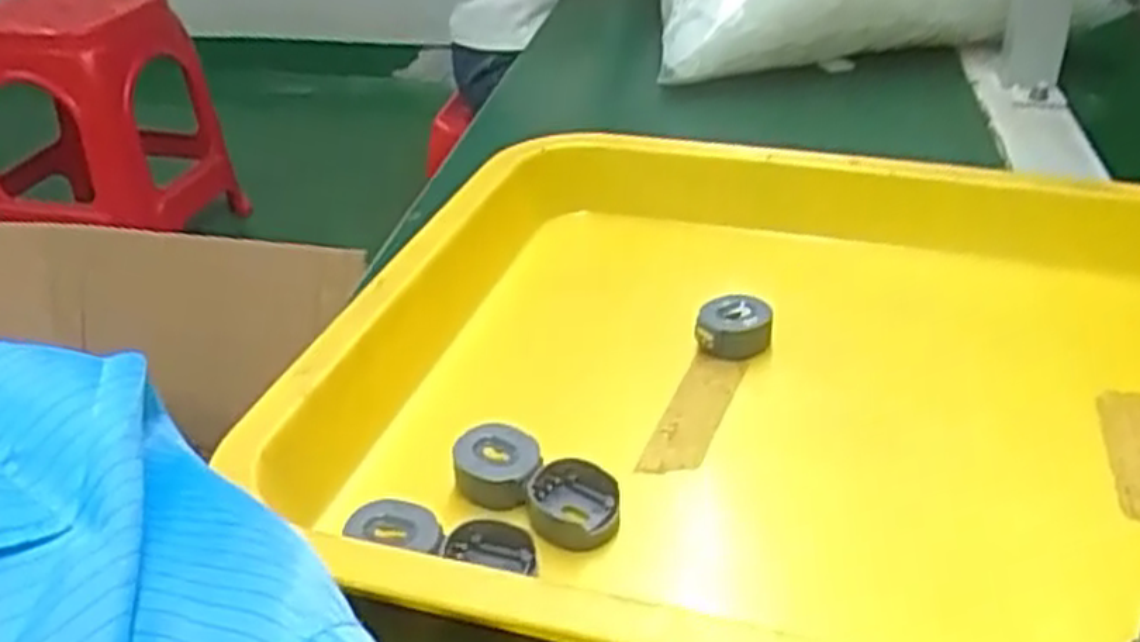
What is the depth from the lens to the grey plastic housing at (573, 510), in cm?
32.3
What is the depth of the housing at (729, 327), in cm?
39.6
